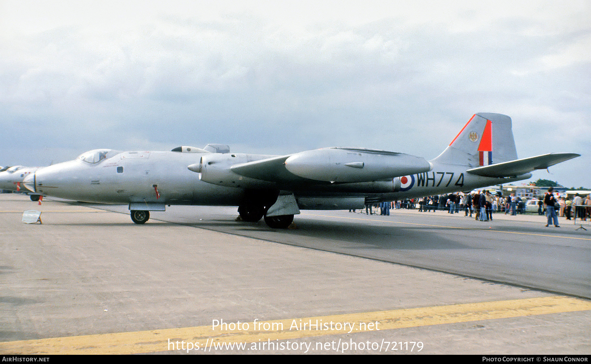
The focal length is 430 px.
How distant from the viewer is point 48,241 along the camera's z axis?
420 inches

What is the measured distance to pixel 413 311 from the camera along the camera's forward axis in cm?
508

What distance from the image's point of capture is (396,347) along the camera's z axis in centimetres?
392

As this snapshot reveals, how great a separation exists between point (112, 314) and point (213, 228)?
1049 cm

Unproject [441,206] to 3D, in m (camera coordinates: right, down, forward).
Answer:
(14.49, 2.39, 42.41)

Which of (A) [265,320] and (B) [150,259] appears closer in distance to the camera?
(A) [265,320]

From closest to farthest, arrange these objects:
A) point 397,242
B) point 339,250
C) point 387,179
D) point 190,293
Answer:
1. point 190,293
2. point 339,250
3. point 397,242
4. point 387,179

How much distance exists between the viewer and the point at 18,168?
35.4m

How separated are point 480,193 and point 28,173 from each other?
109 feet

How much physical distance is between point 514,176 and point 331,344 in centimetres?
1600

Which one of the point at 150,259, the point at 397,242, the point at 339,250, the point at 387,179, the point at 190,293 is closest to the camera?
the point at 190,293

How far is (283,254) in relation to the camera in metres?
9.41

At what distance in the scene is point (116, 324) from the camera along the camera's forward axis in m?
4.43

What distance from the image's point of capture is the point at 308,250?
33.1 ft

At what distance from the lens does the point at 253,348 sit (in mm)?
3836

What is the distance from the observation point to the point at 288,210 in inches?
587

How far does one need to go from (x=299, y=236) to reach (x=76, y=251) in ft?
20.4

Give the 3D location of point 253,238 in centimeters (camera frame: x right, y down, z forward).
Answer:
(-121, 161, 1228)

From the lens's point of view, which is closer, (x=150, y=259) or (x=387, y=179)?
(x=150, y=259)

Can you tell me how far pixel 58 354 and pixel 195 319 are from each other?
1397 mm

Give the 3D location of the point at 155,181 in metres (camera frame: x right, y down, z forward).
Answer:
(-5.08, -0.03, 15.48)

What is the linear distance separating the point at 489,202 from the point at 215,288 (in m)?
23.1

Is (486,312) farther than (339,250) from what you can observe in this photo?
No
